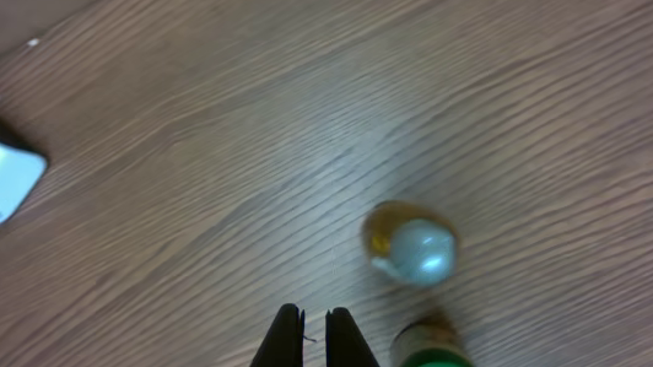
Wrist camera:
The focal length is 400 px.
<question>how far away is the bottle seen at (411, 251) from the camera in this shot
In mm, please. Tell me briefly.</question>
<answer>The distance between the lens and the bottle seen at (411, 251) is 187 millimetres.</answer>
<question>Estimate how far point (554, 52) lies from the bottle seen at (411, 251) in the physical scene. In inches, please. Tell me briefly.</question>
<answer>Measured in 3D, the distance from the bottle seen at (411, 251) to point (554, 52) is 10.4 inches.</answer>
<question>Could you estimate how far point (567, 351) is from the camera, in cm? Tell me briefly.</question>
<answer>The camera is separated from point (567, 351) by 33.1 centimetres.</answer>
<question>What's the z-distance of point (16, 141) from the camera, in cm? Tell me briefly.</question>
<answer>From where the picture was taken, point (16, 141) is about 39.0 centimetres away.</answer>
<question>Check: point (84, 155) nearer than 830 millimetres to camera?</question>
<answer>yes</answer>
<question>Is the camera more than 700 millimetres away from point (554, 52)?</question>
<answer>no</answer>
